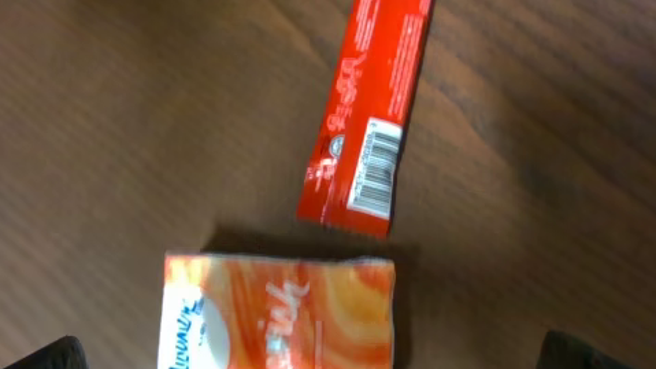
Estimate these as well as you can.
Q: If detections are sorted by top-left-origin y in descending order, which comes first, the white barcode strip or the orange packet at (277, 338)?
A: the orange packet
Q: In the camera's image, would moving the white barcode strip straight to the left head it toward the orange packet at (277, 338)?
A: yes
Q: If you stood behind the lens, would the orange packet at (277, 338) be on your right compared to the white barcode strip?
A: no
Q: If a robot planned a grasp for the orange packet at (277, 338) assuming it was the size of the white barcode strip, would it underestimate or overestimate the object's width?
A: underestimate
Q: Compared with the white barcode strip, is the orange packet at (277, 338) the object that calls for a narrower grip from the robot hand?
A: no
